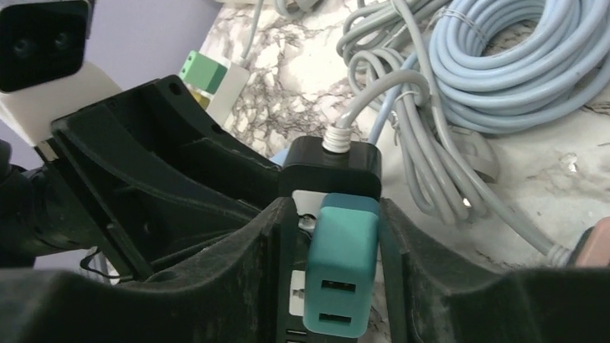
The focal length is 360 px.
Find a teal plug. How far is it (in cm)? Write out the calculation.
Location: (340, 270)
Edge pixels: (332, 334), (350, 195)
Apparent span = √((350 − 332)² + (334 − 195)²) = 140 px
Real span ≈ 5.7 cm
Distance from the camera = focal length × real span ÷ apparent span = 360 × 5.7 ÷ 140 = 14.7 cm
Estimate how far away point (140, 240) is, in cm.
17.3
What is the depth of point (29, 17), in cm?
14.7
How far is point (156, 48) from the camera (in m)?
0.674
